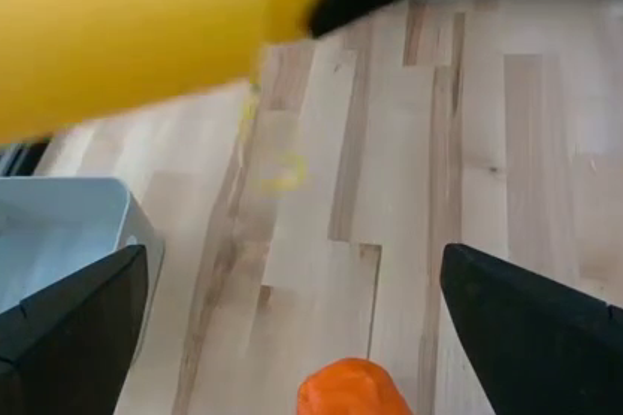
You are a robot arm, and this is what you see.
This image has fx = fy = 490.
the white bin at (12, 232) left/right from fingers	Left by 24 centimeters
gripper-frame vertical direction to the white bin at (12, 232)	Down
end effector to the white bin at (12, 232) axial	32 centimeters
